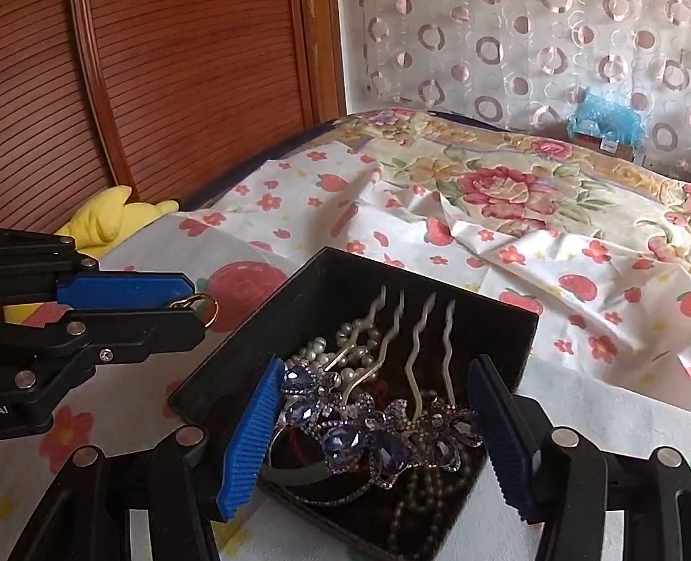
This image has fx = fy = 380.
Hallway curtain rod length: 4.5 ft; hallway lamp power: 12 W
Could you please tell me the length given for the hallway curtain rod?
4.5 ft
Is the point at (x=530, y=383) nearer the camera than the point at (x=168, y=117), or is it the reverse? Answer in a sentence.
The point at (x=530, y=383) is nearer.
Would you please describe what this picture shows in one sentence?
A gripper with blue pads is around a jeweled hair comb above an open black box of beaded jewelry, on a bed covered with floral and strawberry-print fabric.
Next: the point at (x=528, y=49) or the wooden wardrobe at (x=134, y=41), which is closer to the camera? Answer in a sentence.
The nearer one is the wooden wardrobe at (x=134, y=41).
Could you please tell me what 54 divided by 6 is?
54 divided by 6 is 9.
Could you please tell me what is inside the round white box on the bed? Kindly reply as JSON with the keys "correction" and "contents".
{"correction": "The box is black and has straight sides, rather than being round and white.", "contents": "a hair comb with purple jewels, and strings of beads"}
